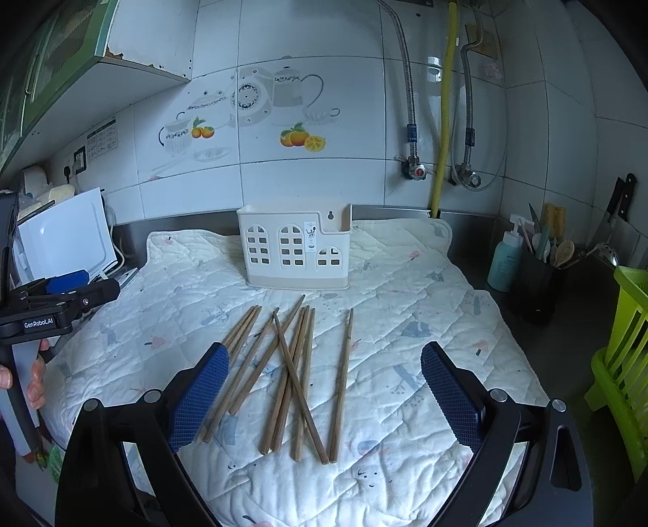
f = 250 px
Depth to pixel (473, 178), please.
Estimated at 42.2 cm.

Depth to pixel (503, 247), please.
Estimated at 40.8 cm.

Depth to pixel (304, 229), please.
Estimated at 39.4 cm.

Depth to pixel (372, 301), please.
Estimated at 40.5 cm.

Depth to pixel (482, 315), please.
Estimated at 34.1 cm.

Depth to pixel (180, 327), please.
Estimated at 34.4 cm.

